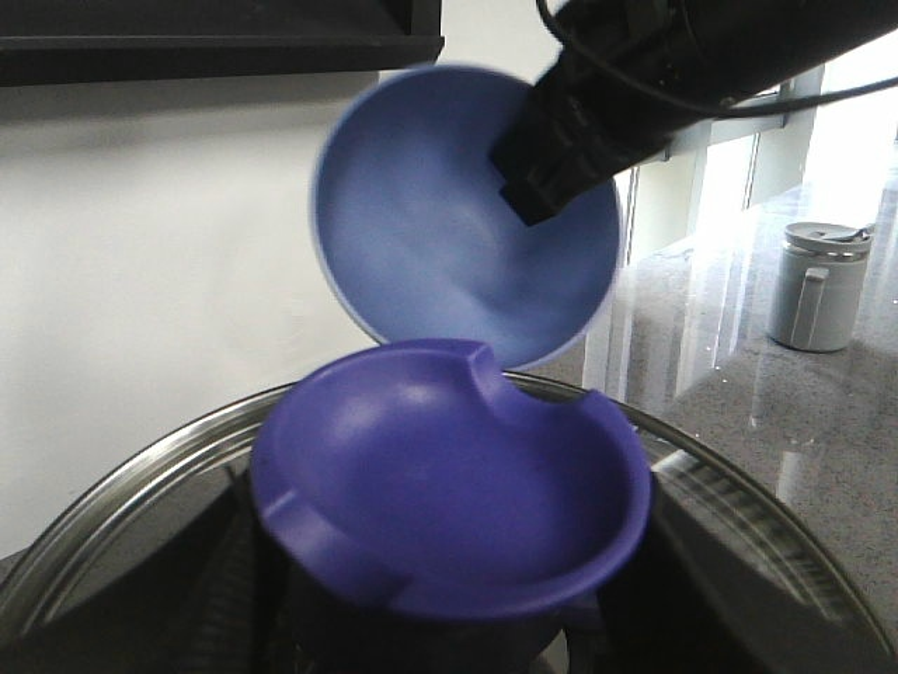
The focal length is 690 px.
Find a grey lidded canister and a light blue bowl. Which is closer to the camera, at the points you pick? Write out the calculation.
Grey lidded canister: at (817, 284), depth ~ 70.5 cm
Light blue bowl: at (434, 238), depth ~ 35.6 cm
Compare the depths: 35.6 < 70.5
Closer: light blue bowl
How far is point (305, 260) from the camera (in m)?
0.570
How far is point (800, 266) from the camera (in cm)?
72.3
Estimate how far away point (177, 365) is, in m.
0.510
